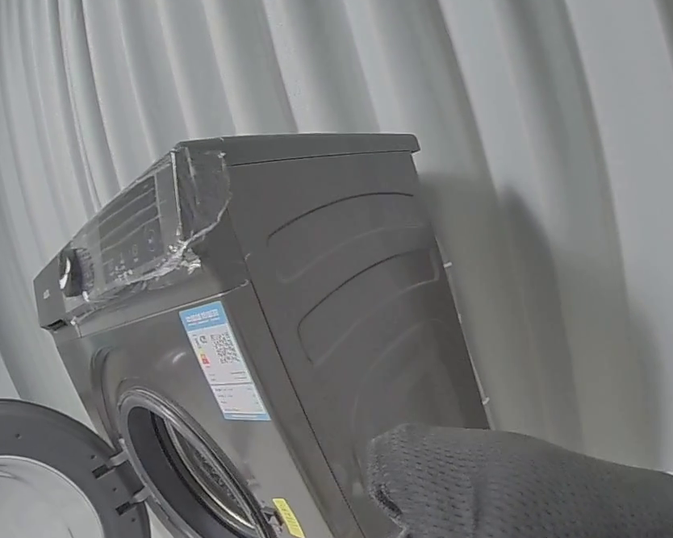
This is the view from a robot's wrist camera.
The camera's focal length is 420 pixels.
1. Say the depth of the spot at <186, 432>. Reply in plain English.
Approximately 18.8 in.
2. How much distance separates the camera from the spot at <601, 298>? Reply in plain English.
Its depth is about 25.8 in.
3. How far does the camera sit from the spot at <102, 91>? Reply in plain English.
About 51.9 in from the camera.
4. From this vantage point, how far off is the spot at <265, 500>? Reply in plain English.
16.8 in.
